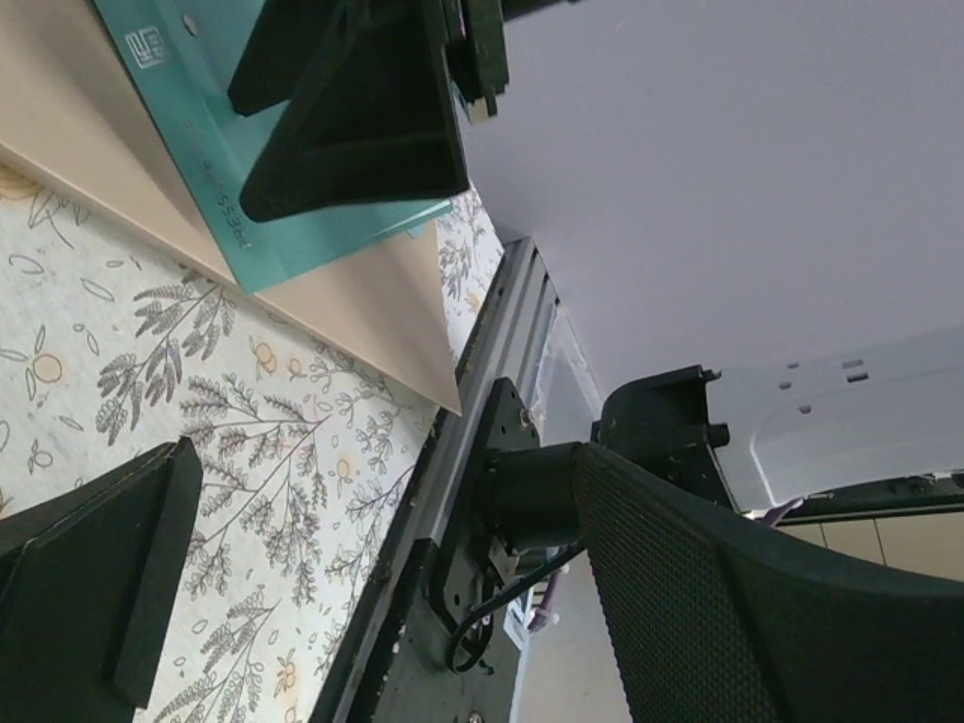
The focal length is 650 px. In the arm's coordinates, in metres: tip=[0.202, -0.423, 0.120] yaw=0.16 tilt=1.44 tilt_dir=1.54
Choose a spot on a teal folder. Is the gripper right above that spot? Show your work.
Teal folder: pixel (181, 38)
Spot straight below the gripper: (99, 514)
Offset right in the image ≈ -0.021 m, ignoring height (the point only appears right of the landing spot because of the viewpoint)
Offset up in the image ≈ 0.187 m
Image right, in the arm's axes = (cos(yaw), sin(yaw)) = (cos(0.16), sin(0.16)) = (0.987, 0.159)
Image up, in the arm's axes = (-sin(yaw), cos(yaw)) = (-0.159, 0.987)
Move = offset right * image right + offset up * image up = -0.021 * (0.987, 0.159) + 0.187 * (-0.159, 0.987) = (-0.050, 0.181) m
Target = tip + move = (0.202, -0.423) + (-0.050, 0.181) = (0.152, -0.242) m
Distance to move = sqrt((-0.050)^2 + 0.181^2) = 0.188 m
Lined up (within 0.02 m)? 0.188 >= 0.02, so no
